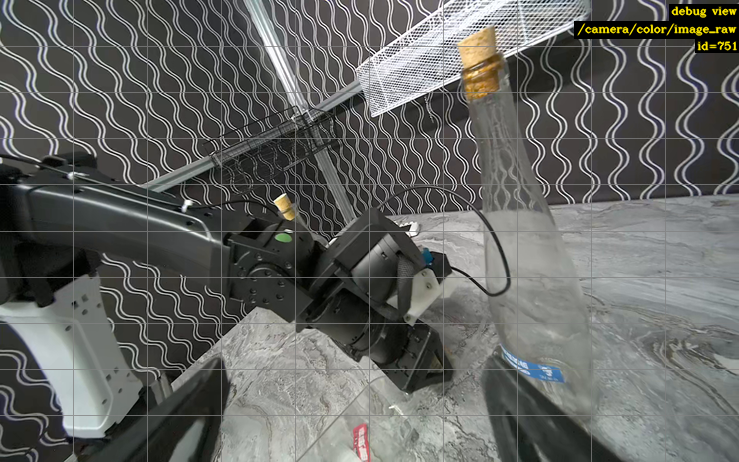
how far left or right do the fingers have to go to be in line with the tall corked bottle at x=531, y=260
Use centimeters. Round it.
Right: 13 cm.
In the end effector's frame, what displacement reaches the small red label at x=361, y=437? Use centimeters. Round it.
Right: 0 cm, down: 28 cm, forward: 12 cm.
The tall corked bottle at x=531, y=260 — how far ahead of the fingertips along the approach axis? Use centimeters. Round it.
10 cm.
